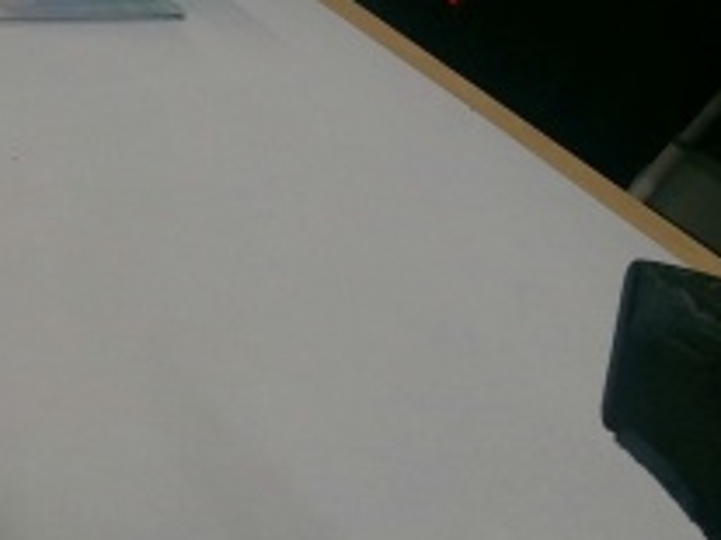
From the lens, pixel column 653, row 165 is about 64 inches away.
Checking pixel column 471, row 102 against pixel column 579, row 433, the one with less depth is pixel column 579, row 433.
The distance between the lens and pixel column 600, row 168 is 68 inches.
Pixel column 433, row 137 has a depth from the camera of 17 inches.
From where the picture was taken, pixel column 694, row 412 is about 3 inches away.
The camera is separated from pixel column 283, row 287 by 11 inches.
